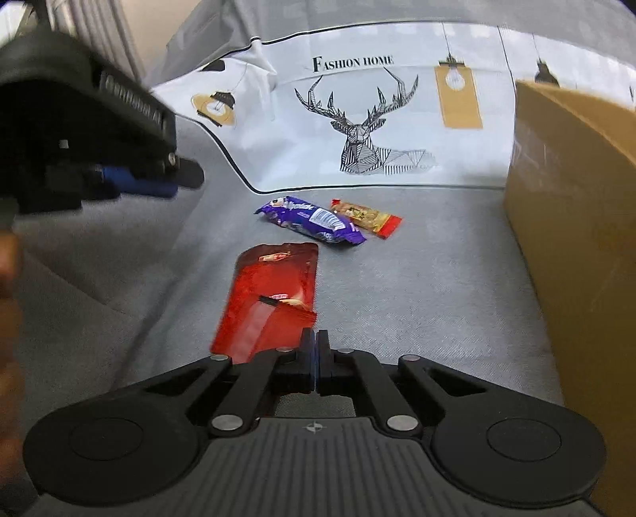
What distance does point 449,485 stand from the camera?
3.6cm

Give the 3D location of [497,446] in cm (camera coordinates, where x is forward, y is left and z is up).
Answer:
(4.3, -3.6, -3.6)

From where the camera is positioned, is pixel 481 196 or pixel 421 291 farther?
pixel 481 196

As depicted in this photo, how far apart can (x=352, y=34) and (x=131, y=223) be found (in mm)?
423

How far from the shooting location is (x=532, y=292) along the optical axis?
18.5 cm

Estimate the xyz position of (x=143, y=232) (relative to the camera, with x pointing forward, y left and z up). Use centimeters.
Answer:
(22.1, 14.5, 2.8)

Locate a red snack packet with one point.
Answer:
[274,286]

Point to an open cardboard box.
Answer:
(576, 199)

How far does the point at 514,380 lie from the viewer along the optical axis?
144 millimetres

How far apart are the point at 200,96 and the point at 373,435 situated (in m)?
0.36

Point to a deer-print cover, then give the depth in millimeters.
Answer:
(358, 131), 393 millimeters

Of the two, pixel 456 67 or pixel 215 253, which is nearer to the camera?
pixel 215 253

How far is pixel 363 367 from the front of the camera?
86 millimetres

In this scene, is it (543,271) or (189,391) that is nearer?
(189,391)

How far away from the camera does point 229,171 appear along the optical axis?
0.31 meters

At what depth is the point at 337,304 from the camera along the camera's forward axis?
0.709 ft

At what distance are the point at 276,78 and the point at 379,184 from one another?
271 mm

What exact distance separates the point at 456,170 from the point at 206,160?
283 millimetres

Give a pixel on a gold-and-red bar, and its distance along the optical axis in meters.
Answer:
[366,219], 0.264 meters

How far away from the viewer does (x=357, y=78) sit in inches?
15.05

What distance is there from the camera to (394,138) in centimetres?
37.2

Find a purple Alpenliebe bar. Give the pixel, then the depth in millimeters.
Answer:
(314,223), 259 millimeters
